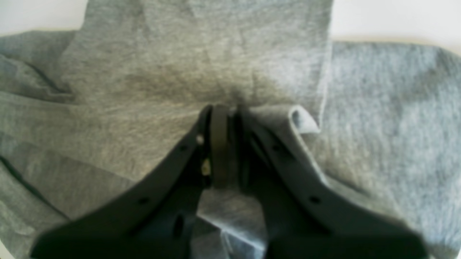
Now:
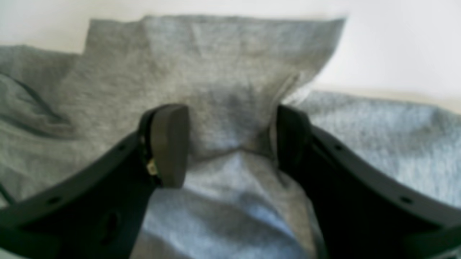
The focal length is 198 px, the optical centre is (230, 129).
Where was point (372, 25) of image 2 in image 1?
out of view
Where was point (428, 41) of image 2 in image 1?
out of view
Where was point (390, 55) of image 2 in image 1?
out of view
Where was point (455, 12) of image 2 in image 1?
out of view
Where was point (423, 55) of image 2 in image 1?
out of view
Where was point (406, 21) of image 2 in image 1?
out of view
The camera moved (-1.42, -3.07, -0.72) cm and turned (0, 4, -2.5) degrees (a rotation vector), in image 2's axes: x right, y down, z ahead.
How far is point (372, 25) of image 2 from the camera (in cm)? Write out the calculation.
Match in image 1: out of view, so can't triangulate
Estimated depth ≈ 12.2 cm
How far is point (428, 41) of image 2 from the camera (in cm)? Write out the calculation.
Match in image 1: out of view, so can't triangulate
Estimated depth ≈ 11.7 cm
